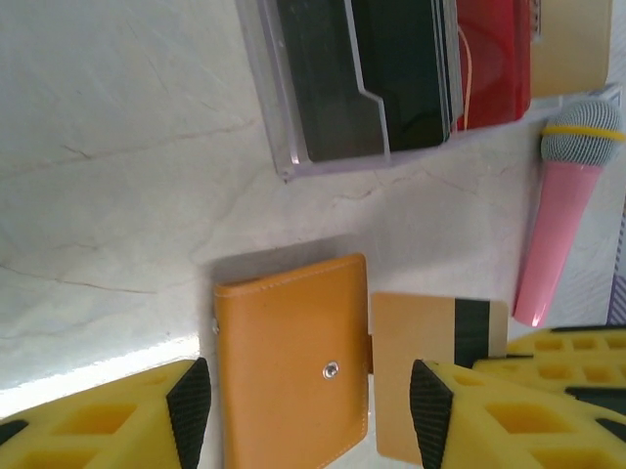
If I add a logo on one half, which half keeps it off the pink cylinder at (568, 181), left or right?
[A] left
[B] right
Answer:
A
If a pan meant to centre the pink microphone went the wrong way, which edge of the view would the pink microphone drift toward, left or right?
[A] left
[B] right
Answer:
B
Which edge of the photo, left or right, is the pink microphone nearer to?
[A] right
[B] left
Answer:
A
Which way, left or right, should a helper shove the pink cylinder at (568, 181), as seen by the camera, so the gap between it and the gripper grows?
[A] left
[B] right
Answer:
B
